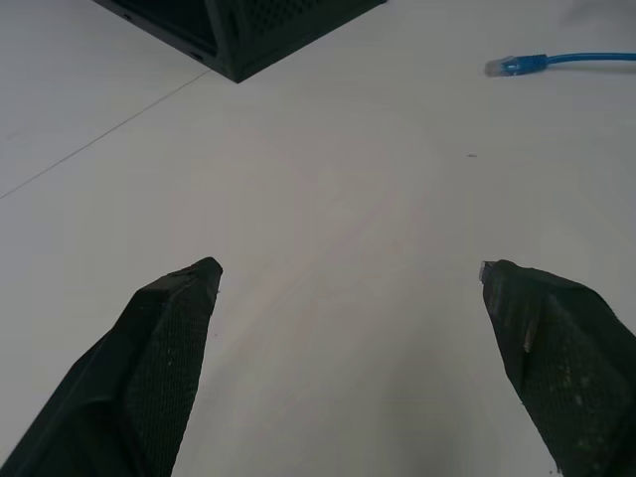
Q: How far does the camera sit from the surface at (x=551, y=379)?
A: about 70 millimetres
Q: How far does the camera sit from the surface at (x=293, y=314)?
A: about 173 millimetres
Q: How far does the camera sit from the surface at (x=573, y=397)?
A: about 64 millimetres
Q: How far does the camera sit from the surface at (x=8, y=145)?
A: about 285 millimetres
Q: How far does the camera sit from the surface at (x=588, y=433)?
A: about 61 millimetres
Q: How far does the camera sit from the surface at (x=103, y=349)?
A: about 62 millimetres
